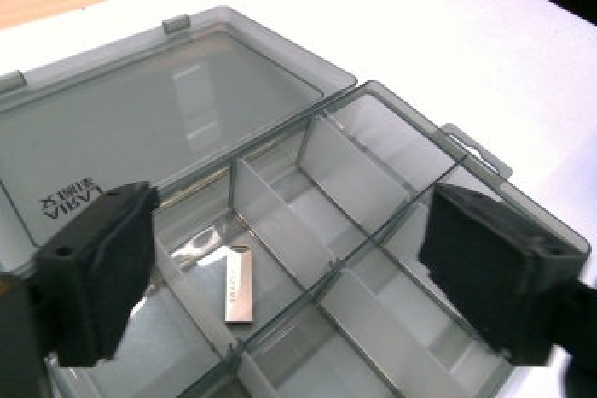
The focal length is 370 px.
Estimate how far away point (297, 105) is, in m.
0.230
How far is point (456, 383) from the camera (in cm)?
12.0
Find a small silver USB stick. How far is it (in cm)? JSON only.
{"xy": [241, 284], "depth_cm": 17.2}
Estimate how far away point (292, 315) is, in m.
0.166
